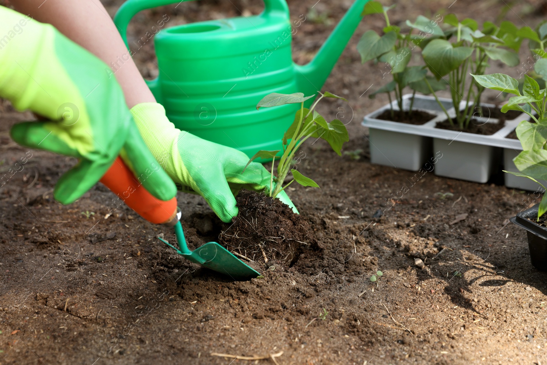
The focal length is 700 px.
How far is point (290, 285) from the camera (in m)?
0.744
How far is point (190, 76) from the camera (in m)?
0.943
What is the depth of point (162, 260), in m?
0.800
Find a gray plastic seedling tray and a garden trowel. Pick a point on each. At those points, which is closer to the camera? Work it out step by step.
Gray plastic seedling tray: at (444, 143), depth ≈ 95.3 cm
Garden trowel: at (214, 257), depth ≈ 73.4 cm
Depths: 73.4 < 95.3
Closer to the camera: garden trowel
